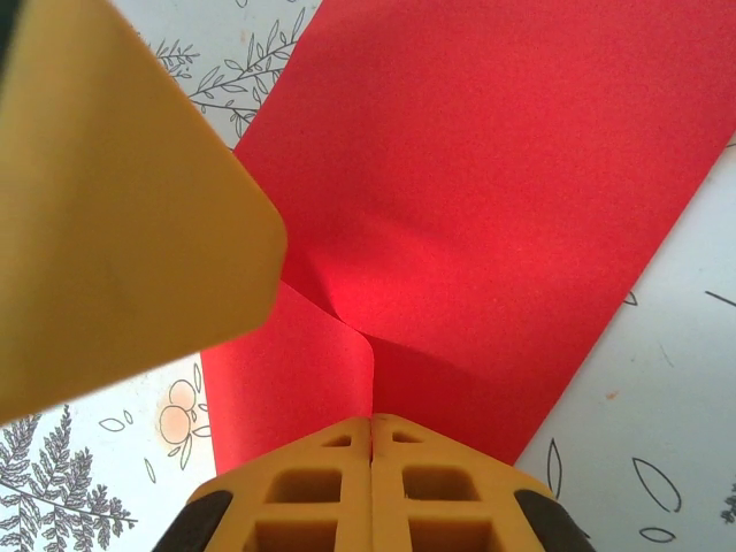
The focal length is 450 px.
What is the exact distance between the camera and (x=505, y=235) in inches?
3.61

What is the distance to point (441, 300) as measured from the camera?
0.095 metres

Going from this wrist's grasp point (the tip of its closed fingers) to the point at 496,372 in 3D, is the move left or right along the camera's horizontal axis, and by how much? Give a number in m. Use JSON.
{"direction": "right", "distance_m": 0.024}

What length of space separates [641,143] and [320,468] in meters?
0.083

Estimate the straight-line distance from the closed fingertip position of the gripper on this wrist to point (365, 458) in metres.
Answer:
0.020

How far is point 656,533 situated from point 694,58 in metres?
0.086

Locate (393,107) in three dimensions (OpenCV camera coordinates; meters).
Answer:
(0.006, -0.039, 0.105)

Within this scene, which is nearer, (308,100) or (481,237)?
(481,237)

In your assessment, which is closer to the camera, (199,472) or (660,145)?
(660,145)

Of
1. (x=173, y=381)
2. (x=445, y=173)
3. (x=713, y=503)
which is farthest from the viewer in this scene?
(x=173, y=381)

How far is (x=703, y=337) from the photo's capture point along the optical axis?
79mm

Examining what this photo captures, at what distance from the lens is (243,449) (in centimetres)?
10.6

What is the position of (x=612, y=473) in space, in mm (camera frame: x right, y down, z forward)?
(44, 36, 81)

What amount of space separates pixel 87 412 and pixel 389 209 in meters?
0.103

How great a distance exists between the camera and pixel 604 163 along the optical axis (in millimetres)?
87

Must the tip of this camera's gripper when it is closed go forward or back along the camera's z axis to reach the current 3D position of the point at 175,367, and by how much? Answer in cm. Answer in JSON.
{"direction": "forward", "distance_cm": 2.5}

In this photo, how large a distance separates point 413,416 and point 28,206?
78mm

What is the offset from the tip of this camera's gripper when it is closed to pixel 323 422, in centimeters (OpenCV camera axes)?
(-1.1, -0.1, 0.7)

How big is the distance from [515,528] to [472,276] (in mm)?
49

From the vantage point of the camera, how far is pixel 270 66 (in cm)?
12.1

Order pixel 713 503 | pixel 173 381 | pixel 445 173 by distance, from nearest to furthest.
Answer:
pixel 713 503 → pixel 445 173 → pixel 173 381

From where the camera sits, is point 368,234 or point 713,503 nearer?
point 713,503

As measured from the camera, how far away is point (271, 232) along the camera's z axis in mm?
60

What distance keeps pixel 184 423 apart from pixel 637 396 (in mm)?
103

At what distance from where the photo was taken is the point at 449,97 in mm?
100

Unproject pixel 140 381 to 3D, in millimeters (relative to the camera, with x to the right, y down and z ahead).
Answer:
(-62, 29, 122)

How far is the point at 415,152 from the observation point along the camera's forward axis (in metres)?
0.101
